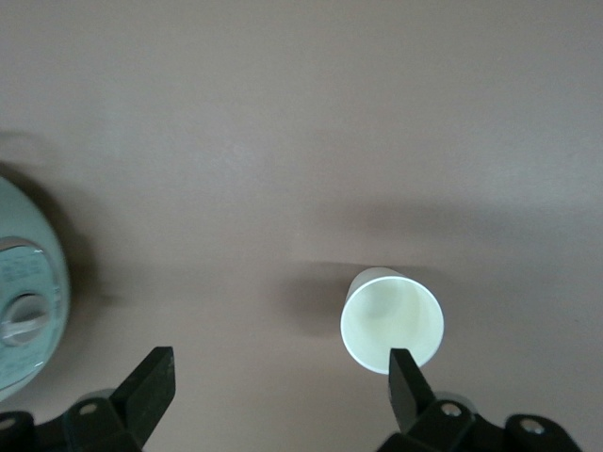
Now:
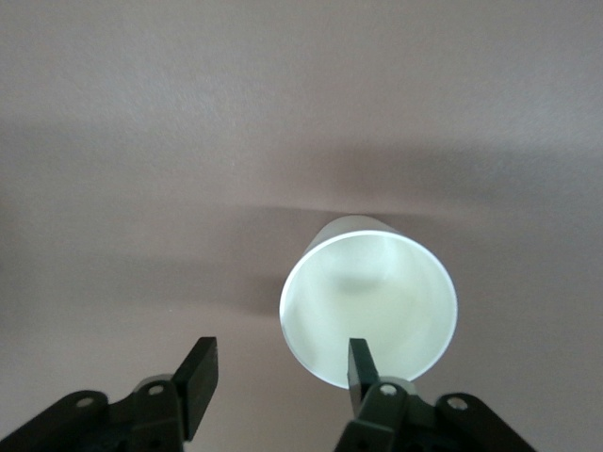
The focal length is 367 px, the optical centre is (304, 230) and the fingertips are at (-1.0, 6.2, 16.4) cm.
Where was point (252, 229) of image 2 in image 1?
[309, 279]
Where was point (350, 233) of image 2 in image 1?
[377, 278]
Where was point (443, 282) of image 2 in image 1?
[436, 313]
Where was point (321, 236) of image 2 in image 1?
[358, 283]
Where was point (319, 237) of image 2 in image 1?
[356, 283]
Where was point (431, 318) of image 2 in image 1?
[425, 337]
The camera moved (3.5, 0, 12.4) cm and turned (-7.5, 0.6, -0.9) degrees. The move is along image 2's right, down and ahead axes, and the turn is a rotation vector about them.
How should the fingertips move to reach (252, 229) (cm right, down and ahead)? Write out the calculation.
In image 1: (309, 279)
Lens distortion: small
Without the rotation = (309, 279) rotated by (7.5, -0.6, 0.9) degrees = (305, 231)
Parallax in x = 305 - 252 = 53 px
Pixels from centre = 305 - 304 = 1 px
Depth = (focal length * move right - pixels from centre * move ahead) / parallax = (367 * 3.5 - 1 * 12.4) / 53 = (1284.5 - 12.4) / 53 = 1272.1 / 53 = 24.0 cm
Right of the camera = (x - centre x) * depth / focal length = (252 - 304) * 24.0 / 367 = -3.4 cm
Down from the camera = (y - centre y) * depth / focal length = (229 - 230) * 24.0 / 367 = -0.1 cm
From the fingertips = (right, down, depth) - fingertips = (-3.4, -0.1, 24.0) - (-1.0, 6.2, 16.4) = (-2.4, -6.3, 7.6) cm
Between the fingers? no
